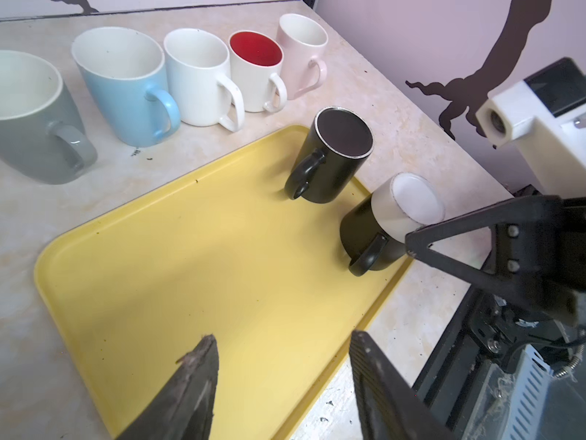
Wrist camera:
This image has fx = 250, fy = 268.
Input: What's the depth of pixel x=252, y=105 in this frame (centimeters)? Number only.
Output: 38.9
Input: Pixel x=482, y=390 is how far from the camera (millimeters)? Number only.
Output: 306
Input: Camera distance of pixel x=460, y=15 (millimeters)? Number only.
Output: 513
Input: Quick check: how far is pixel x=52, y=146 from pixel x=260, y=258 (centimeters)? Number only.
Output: 22.8
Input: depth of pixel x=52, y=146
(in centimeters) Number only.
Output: 21.6
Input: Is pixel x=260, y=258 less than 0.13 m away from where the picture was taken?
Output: No.
